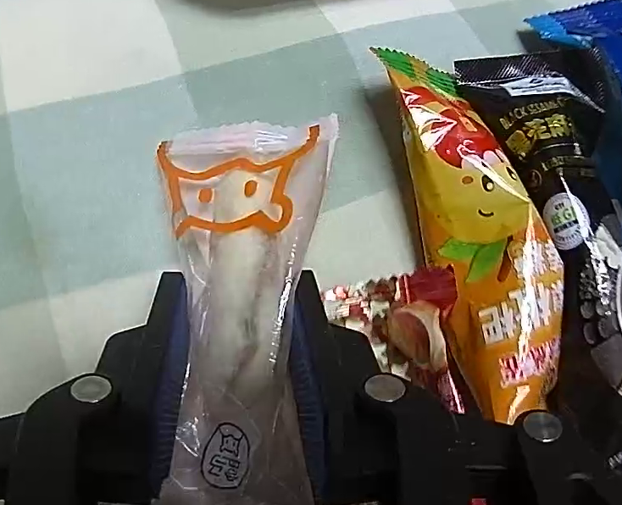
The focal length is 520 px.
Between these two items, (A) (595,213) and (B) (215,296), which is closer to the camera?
(B) (215,296)

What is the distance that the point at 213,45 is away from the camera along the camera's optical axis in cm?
15.1

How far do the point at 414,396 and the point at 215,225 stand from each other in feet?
0.202

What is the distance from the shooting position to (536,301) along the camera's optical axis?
4.93 inches

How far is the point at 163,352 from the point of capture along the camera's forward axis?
89 mm

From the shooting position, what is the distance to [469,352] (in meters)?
0.131

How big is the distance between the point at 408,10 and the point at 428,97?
2.21 inches

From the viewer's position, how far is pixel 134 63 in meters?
0.143

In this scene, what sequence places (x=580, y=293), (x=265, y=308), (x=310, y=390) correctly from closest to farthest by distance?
(x=310, y=390) → (x=265, y=308) → (x=580, y=293)

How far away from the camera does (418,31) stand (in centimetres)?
17.1

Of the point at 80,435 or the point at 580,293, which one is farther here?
the point at 580,293

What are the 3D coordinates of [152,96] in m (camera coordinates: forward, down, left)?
(0.142, -0.045, 0.045)

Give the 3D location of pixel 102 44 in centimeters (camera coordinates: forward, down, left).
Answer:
(14.2, -6.3, 6.4)

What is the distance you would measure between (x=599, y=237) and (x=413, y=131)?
0.063 meters

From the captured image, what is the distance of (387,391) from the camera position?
0.274 feet

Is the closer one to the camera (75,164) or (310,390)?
(310,390)

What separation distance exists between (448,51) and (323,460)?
14.9 centimetres

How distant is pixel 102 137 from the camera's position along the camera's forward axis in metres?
0.135

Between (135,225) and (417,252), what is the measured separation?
0.078 meters

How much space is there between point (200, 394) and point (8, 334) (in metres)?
0.053

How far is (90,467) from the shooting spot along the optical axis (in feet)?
0.219

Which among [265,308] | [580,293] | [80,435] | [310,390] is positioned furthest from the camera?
[580,293]

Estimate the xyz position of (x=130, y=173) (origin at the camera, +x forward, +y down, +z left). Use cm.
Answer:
(13.4, -2.1, 4.9)
